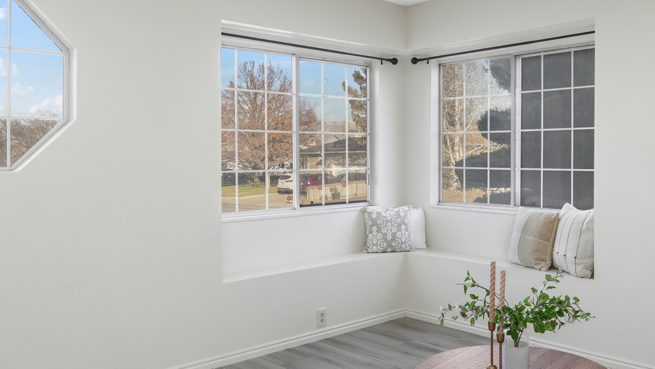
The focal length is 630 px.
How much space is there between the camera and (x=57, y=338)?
357 cm

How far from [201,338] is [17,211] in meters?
1.33

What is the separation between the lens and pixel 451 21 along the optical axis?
4.85m

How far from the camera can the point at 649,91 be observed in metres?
3.57

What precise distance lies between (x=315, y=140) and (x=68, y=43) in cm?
209

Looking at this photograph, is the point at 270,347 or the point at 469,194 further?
the point at 469,194

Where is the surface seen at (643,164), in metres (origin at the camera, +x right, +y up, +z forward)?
(1.90, 0.12, 3.62)

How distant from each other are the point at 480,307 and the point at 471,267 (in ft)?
6.81

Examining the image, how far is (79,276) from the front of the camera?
3.65 metres

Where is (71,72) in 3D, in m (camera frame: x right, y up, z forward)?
(-1.38, 0.62, 3.63)

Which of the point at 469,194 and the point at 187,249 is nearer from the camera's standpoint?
the point at 187,249

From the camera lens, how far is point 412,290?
5223mm

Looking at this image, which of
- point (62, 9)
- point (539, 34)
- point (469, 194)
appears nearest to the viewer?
point (62, 9)

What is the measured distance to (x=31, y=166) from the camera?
347cm

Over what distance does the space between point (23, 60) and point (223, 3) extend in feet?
4.04

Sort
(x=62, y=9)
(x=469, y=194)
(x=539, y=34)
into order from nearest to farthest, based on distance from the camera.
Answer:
(x=62, y=9) → (x=539, y=34) → (x=469, y=194)

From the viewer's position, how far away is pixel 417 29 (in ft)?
17.0

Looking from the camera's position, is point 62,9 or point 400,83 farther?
point 400,83

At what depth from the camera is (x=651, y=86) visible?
3563 millimetres

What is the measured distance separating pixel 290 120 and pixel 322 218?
818mm

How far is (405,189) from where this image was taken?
554 cm

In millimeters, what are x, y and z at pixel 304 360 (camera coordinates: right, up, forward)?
(-130, -1143, 4225)

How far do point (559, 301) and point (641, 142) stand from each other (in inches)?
64.2
